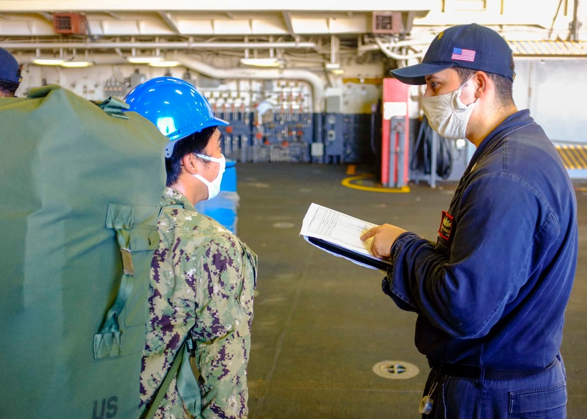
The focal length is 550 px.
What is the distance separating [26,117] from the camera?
116 centimetres

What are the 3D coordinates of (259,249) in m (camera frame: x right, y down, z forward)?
(-0.43, 0.51, 6.94)

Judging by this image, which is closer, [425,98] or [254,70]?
[425,98]

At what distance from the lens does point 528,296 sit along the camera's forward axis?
1.52 m

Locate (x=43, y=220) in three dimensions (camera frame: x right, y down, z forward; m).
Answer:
(-0.53, 0.02, 1.15)

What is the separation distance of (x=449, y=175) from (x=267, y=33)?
16.7 feet

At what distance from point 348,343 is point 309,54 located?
12.4 meters

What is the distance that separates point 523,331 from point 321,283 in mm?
4224

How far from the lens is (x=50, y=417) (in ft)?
4.00

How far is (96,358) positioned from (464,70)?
1308mm

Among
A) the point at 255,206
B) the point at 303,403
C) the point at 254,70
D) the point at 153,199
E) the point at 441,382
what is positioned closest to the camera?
the point at 153,199

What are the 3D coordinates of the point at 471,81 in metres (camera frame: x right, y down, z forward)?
(0.54, -0.39, 1.67)

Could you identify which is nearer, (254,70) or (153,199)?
(153,199)

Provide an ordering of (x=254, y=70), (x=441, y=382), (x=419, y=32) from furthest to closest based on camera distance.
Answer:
(x=254, y=70), (x=419, y=32), (x=441, y=382)

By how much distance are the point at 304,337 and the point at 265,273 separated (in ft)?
5.50

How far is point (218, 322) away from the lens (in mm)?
1586

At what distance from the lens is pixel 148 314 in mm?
1424

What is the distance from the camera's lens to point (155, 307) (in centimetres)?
156

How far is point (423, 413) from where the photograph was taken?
1.85m

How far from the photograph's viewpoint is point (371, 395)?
139 inches

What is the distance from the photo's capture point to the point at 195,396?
161 centimetres

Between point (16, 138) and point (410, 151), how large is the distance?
1147cm

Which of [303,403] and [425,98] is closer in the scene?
[425,98]
